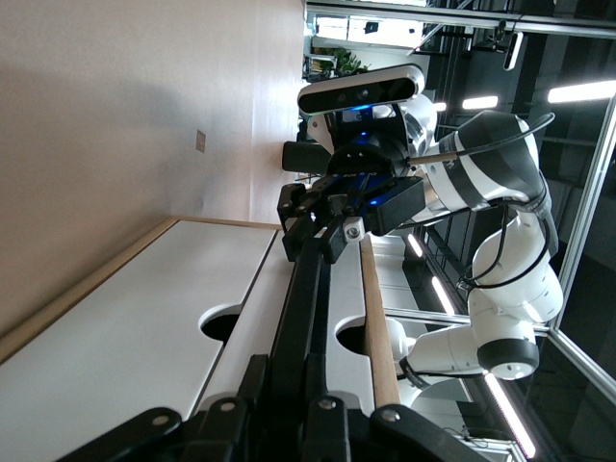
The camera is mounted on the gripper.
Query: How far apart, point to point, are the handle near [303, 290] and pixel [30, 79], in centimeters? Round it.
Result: 18 cm.
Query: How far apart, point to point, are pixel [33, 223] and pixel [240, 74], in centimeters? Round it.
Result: 47 cm.
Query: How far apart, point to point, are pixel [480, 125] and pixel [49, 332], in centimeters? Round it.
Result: 41 cm.
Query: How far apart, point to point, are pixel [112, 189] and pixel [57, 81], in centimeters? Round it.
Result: 8 cm.
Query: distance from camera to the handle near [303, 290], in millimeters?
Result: 190 mm.
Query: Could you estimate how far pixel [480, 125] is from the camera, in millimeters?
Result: 394 mm.
